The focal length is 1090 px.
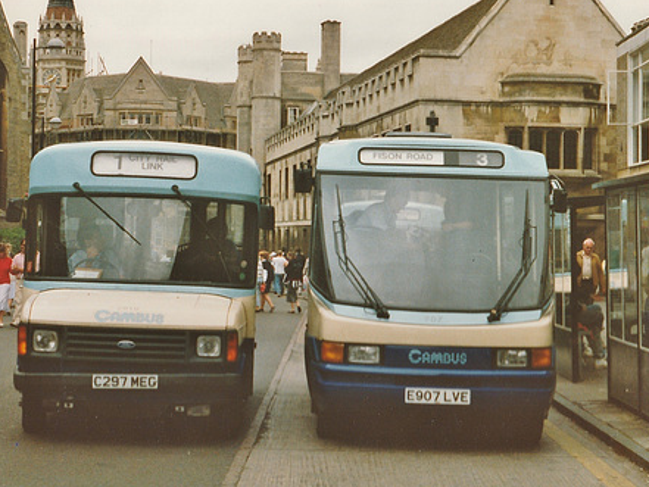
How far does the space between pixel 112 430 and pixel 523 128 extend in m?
41.3

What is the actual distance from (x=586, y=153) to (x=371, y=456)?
41.9m

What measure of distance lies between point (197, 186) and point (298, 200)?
222 ft

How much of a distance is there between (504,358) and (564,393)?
13.2 feet

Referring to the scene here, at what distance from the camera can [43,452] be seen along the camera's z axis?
866cm

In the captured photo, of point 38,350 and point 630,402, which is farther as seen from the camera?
point 630,402

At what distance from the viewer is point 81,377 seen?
8.88 m

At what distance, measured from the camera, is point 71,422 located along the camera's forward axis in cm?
1023

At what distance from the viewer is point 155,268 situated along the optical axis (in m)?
9.71

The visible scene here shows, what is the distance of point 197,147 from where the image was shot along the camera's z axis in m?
9.96

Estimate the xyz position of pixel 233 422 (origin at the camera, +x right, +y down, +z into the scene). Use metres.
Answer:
(-0.81, 1.58, 9.65)

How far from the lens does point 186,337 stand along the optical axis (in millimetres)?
8981

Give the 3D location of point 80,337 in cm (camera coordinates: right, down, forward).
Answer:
(-201, 77, 893)

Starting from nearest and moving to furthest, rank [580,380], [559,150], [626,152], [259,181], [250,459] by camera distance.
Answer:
1. [250,459]
2. [259,181]
3. [580,380]
4. [626,152]
5. [559,150]

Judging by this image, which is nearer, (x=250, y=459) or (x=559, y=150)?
(x=250, y=459)

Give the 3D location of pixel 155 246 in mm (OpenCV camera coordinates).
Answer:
(-1519, 26, 9755)

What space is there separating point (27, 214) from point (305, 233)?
63.0 meters

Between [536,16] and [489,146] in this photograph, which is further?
[536,16]

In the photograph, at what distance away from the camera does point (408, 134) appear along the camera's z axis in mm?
11437

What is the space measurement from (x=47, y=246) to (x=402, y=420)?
3.51 m

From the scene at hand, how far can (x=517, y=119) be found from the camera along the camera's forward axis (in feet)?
161

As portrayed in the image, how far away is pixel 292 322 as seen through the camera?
27538mm

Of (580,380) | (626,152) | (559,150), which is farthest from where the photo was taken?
(559,150)
